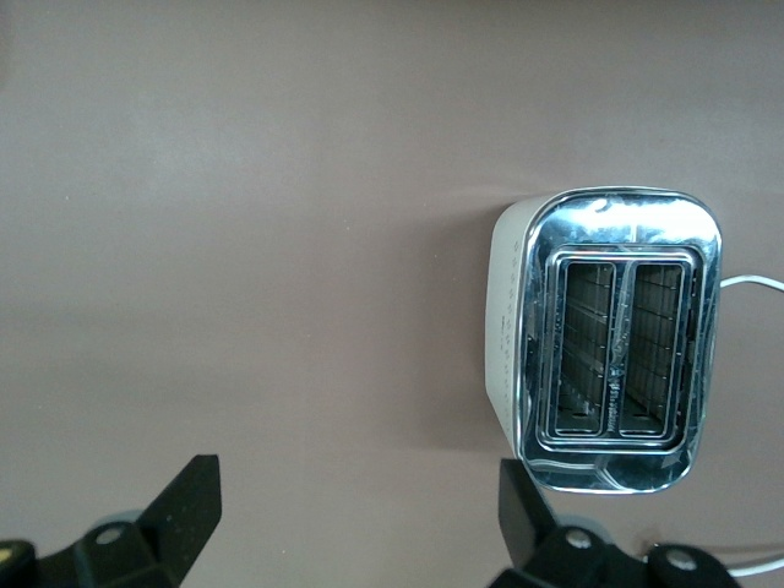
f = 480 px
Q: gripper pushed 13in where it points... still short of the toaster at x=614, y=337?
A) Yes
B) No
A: B
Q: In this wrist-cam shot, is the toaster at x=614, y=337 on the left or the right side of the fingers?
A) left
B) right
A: B
